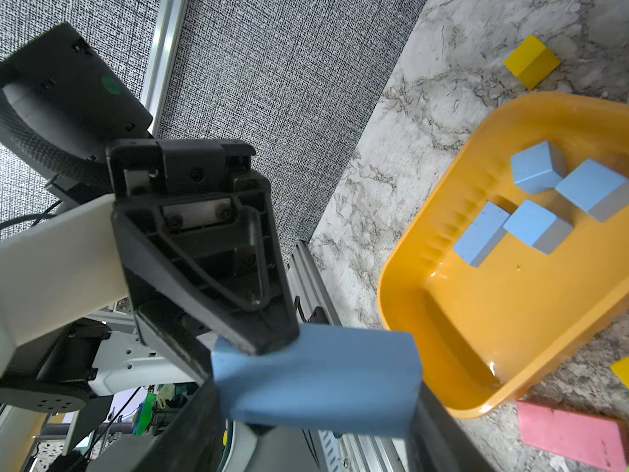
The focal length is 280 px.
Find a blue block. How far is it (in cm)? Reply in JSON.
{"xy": [343, 380], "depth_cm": 8.3}
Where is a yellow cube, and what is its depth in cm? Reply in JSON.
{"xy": [530, 61], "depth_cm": 28.0}
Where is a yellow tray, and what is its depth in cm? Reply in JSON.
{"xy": [497, 321], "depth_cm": 27.1}
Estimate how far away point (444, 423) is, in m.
0.073
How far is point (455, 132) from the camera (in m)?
0.383
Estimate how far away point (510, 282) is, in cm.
27.0
